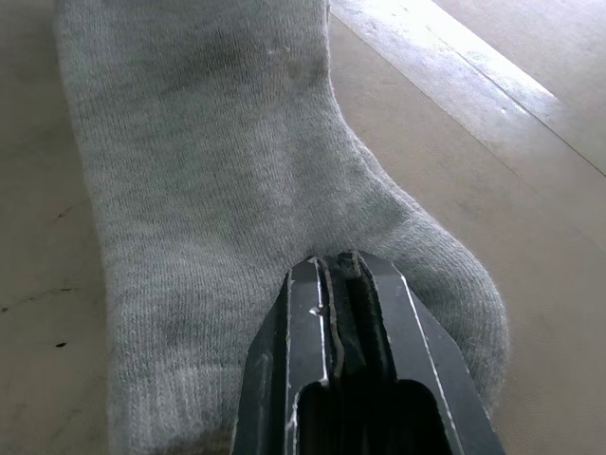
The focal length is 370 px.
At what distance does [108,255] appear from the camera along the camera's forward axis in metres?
0.092

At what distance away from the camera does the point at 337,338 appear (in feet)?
0.219

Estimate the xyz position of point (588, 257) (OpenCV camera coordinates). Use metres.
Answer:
(0.091, 0.010, 0.118)

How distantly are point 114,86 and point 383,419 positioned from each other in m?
0.118

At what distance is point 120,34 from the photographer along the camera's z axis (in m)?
0.122

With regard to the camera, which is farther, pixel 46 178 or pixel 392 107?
pixel 392 107

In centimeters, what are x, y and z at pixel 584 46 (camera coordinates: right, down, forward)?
(14.4, -9.3, 18.8)

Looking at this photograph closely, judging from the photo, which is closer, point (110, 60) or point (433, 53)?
point (110, 60)

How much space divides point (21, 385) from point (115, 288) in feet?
0.094

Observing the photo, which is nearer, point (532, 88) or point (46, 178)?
point (46, 178)

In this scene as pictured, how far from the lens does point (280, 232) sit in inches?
4.05

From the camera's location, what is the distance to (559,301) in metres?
0.107

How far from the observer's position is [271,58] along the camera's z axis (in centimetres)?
12.1

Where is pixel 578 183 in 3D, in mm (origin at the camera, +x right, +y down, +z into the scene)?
(102, -16, 135)

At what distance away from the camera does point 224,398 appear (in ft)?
0.250

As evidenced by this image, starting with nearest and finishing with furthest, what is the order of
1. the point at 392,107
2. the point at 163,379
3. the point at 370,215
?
the point at 163,379 → the point at 370,215 → the point at 392,107

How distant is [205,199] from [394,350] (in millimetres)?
67

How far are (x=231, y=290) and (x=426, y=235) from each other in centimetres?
5.3

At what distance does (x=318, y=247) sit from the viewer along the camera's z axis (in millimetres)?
102

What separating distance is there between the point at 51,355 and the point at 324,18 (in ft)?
0.437

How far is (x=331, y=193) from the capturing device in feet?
0.355

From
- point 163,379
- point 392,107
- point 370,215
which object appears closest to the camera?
point 163,379

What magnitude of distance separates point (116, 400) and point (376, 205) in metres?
0.078
